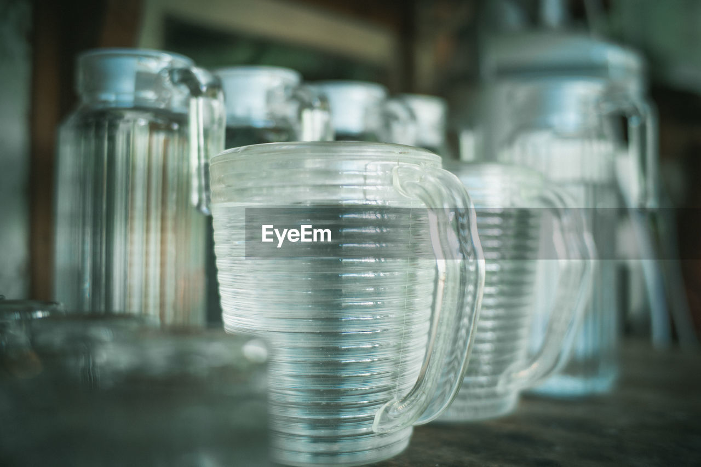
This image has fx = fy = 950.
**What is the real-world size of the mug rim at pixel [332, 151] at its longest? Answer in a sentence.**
The estimated length of the mug rim at pixel [332, 151] is 4.6 inches.

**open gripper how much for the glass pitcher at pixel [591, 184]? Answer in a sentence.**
For the glass pitcher at pixel [591, 184], the width is 4.3 inches.

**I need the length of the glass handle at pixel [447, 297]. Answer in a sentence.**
The estimate for the length of the glass handle at pixel [447, 297] is 5.0 inches.

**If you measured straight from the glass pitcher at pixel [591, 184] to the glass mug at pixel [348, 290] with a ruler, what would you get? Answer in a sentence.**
The distance separating the glass pitcher at pixel [591, 184] and the glass mug at pixel [348, 290] is roughly 11.7 inches.

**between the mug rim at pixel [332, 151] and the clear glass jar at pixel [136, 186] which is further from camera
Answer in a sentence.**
Out of the mug rim at pixel [332, 151] and the clear glass jar at pixel [136, 186], the one further from the camera is the clear glass jar.

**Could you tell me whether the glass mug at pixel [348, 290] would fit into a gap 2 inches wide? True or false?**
False

